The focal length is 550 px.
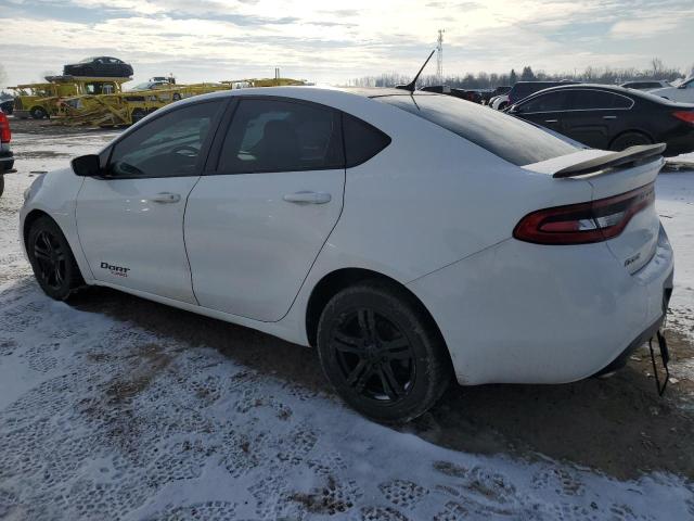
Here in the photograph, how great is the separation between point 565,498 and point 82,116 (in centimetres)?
2904

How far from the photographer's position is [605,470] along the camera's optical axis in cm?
230

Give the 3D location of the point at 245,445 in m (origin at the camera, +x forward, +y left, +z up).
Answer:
(2.51, 0.47, -0.85)

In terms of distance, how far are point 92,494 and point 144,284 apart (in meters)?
1.58

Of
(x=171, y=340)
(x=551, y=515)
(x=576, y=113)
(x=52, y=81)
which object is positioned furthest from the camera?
(x=52, y=81)

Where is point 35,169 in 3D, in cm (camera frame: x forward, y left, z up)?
(1166, 665, 193)

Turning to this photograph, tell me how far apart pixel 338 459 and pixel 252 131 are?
1.78 meters

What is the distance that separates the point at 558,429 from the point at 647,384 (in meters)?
0.71

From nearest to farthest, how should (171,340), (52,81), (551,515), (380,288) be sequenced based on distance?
(551,515)
(380,288)
(171,340)
(52,81)

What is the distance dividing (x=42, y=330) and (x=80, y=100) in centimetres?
2649

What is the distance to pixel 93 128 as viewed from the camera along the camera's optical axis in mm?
25484

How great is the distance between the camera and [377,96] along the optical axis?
9.30ft

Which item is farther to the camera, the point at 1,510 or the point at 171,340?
the point at 171,340

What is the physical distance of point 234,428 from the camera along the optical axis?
2.64 meters

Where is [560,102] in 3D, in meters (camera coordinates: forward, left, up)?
(10.00, -3.90, 2.89)

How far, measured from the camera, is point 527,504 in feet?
6.95

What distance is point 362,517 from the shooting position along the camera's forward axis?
81.7 inches

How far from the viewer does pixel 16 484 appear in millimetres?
2299

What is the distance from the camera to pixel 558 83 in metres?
19.8

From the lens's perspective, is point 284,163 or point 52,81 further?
point 52,81

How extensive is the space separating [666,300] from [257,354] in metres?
2.24

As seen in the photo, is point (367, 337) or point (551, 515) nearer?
point (551, 515)

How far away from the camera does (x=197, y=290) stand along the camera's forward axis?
3234 mm
